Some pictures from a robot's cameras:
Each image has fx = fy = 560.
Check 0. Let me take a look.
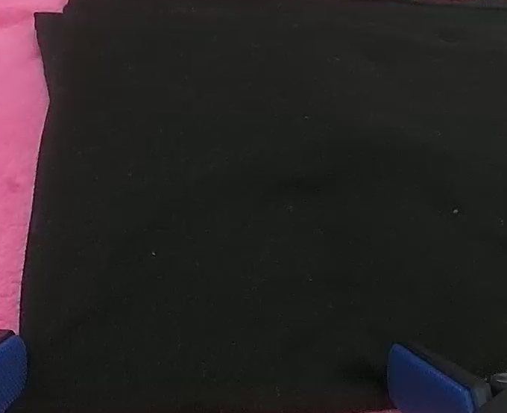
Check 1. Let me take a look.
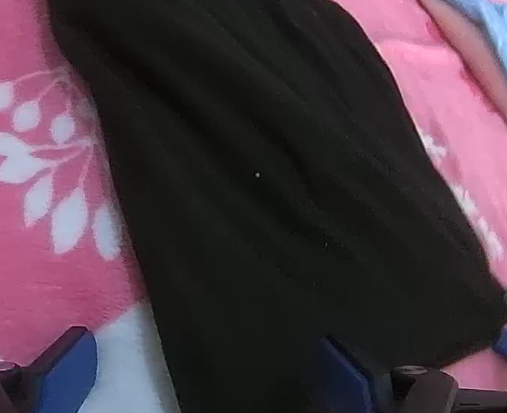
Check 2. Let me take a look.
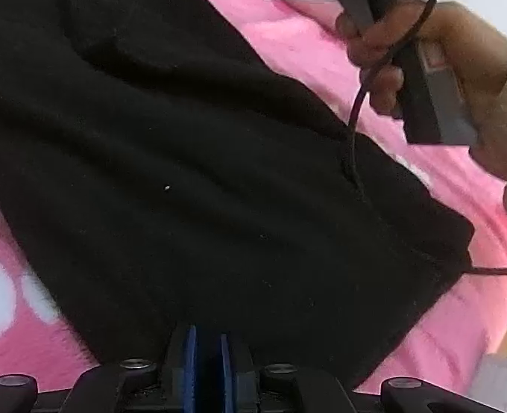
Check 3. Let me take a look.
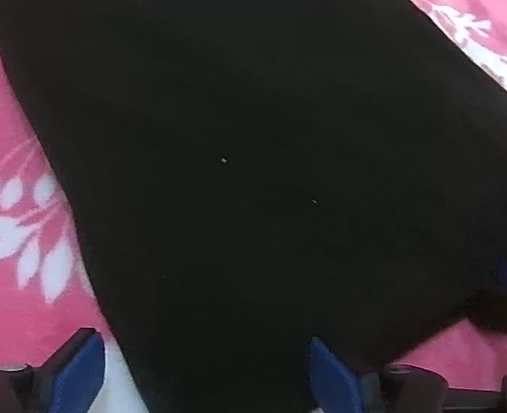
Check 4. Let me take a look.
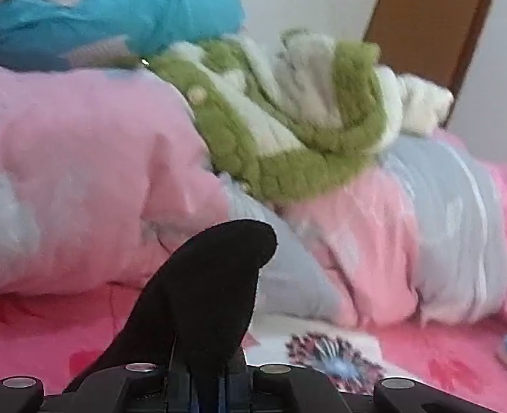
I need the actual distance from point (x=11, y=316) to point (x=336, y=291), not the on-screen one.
Measured in 3D, the distance from point (x=11, y=316) to point (x=336, y=291) is 0.360 metres.
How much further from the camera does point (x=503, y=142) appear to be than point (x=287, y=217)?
Point (x=503, y=142) is farther from the camera than point (x=287, y=217) by 1.341 metres.
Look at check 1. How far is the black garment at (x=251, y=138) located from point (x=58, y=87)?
The black garment at (x=251, y=138) and point (x=58, y=87) sit about 0.079 metres from each other.
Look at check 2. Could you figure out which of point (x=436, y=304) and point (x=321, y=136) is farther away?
Comparing point (x=321, y=136) and point (x=436, y=304), the more distant object is point (x=321, y=136).
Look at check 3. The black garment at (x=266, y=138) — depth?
The z-distance from the camera to the black garment at (x=266, y=138) is 0.228 metres.
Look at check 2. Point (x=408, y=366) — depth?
Along the camera's viewing axis, point (x=408, y=366) is 0.206 metres out.
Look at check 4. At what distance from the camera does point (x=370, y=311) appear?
The distance from the camera to point (x=370, y=311) comes out to 0.695 metres.
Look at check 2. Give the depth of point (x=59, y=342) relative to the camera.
The camera depth at point (x=59, y=342) is 0.143 metres.
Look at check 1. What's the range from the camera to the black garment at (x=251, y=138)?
The black garment at (x=251, y=138) lies at roughly 0.226 metres from the camera.
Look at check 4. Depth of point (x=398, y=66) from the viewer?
The picture puts point (x=398, y=66) at a depth of 2.589 metres.
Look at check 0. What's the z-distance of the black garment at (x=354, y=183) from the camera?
The camera is separated from the black garment at (x=354, y=183) by 0.197 metres.
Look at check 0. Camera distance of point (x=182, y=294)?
Point (x=182, y=294) appears at a camera distance of 0.154 metres.
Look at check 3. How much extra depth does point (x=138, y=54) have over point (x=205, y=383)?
The camera's distance to point (x=138, y=54) is greater than its distance to point (x=205, y=383) by 0.084 metres.
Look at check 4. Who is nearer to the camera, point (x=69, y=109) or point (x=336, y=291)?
Of point (x=69, y=109) and point (x=336, y=291), nearest the camera position is point (x=69, y=109).
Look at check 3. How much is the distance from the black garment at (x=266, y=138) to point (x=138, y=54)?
The distance from the black garment at (x=266, y=138) to point (x=138, y=54) is 0.078 metres.
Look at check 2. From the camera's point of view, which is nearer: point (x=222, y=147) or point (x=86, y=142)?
Looking at point (x=222, y=147) and point (x=86, y=142), what sits nearer the lens is point (x=86, y=142).
